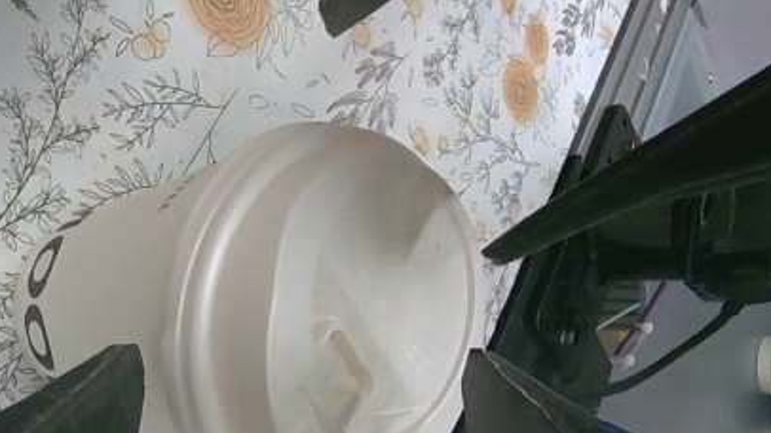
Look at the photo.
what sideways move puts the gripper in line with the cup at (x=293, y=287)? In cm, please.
left 0.2 centimetres
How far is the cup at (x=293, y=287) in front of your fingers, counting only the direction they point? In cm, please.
0.7 centimetres
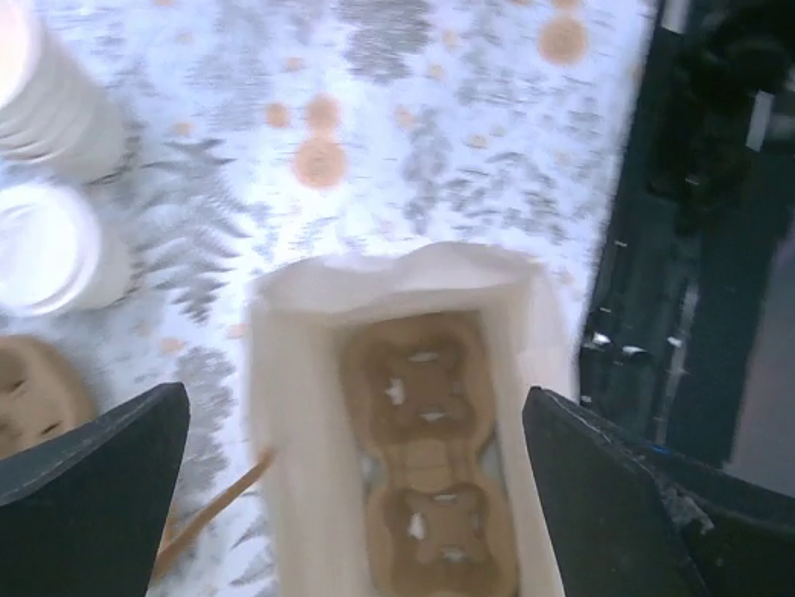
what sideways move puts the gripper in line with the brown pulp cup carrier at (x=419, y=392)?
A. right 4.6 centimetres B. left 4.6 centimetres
A. right 4.6 centimetres
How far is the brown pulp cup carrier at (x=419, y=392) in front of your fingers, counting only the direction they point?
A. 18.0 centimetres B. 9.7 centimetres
A. 18.0 centimetres
